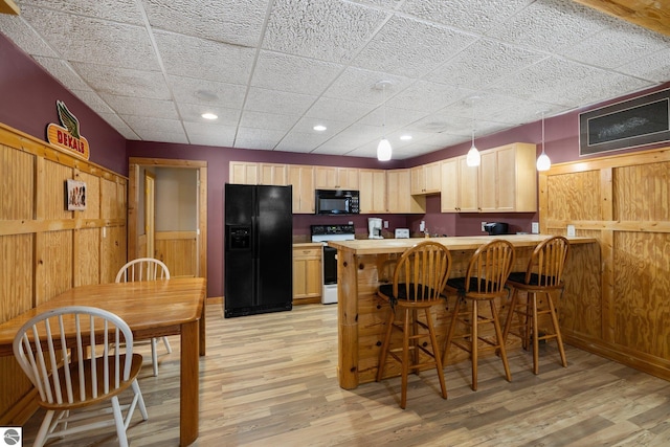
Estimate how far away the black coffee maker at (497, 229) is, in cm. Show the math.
Endpoints: (483, 229), (508, 228)
Actual size: about 31.3 cm
Apparent size = sqrt((508 - 483)^2 + (229 - 228)^2) = 25 px
Focal length: about 310 px
Depth = focal length * actual size / apparent size = 310 * 31.3 / 25 = 388.1 cm
